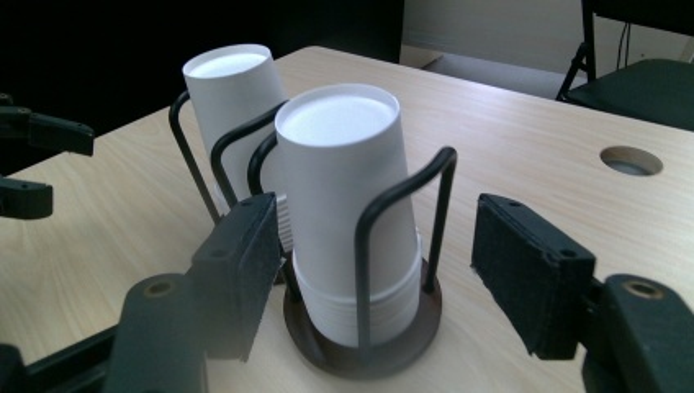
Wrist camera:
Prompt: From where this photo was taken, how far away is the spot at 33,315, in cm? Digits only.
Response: 27.2

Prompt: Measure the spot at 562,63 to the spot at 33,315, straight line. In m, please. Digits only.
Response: 1.605

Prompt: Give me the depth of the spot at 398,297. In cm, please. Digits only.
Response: 19.3

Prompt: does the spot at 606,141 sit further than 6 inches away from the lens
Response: Yes

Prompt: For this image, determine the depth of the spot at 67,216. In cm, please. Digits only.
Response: 36.0

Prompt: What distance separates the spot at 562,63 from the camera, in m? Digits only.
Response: 1.329

